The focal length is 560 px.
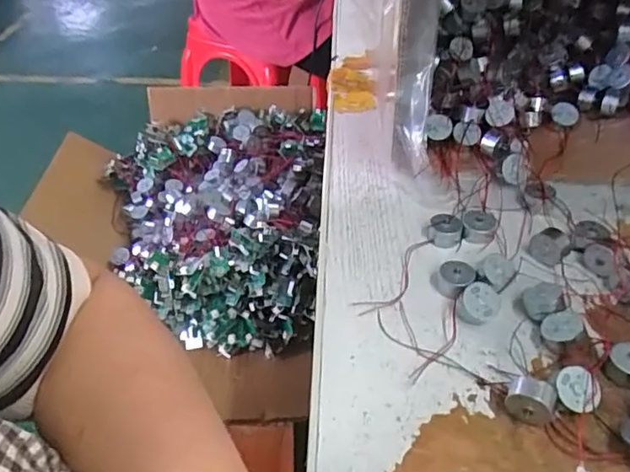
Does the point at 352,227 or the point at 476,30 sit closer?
the point at 352,227

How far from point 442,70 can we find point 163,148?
45.3cm

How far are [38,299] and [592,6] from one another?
0.577m

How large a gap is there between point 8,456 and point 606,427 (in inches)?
11.29

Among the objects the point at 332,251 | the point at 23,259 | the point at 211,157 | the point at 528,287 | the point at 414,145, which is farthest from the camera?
the point at 211,157

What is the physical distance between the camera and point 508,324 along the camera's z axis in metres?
0.349

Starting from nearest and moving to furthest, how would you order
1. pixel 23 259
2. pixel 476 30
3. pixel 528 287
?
pixel 23 259 < pixel 528 287 < pixel 476 30

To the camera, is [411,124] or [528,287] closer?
[528,287]

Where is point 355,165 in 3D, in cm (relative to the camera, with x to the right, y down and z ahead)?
(3.5, -6.2, 49.3)

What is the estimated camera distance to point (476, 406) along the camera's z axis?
0.312 m

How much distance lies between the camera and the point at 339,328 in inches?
13.90

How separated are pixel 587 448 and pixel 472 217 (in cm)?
17.5

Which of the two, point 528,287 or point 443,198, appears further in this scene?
point 443,198

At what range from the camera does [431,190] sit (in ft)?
1.507

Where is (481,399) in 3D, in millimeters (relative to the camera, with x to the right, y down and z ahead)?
(93, 91, 315)

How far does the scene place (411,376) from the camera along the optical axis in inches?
12.70

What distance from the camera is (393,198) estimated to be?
457 millimetres

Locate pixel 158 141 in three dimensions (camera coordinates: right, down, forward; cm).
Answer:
(-23.0, -13.9, 82.5)

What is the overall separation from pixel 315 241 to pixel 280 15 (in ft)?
3.126

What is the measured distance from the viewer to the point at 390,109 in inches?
22.05

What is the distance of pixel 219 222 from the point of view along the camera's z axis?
0.633 m

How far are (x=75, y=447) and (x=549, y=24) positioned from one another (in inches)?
22.73

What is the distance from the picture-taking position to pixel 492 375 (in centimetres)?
32.6
